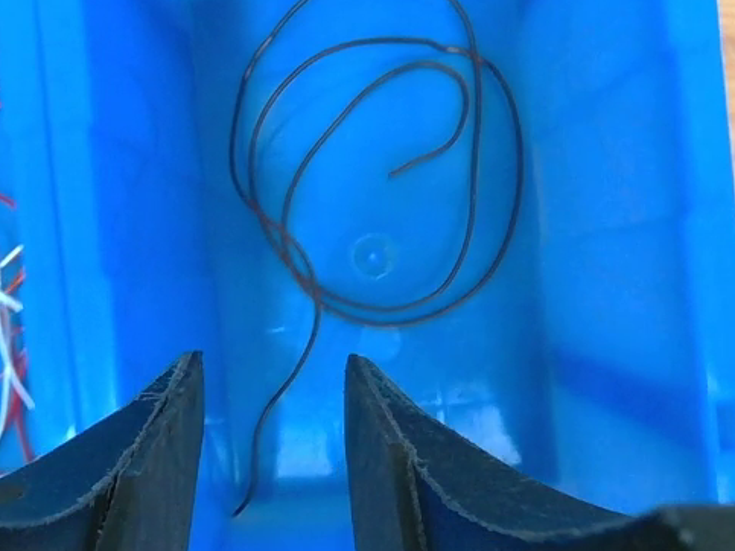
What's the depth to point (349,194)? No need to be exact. about 26 cm
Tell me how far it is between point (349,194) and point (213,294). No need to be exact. about 7 cm
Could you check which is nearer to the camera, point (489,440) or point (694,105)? point (694,105)
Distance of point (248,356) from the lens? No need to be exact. about 26 cm
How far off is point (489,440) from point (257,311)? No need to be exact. about 10 cm
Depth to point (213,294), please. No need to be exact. about 25 cm
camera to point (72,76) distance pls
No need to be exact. about 15 cm
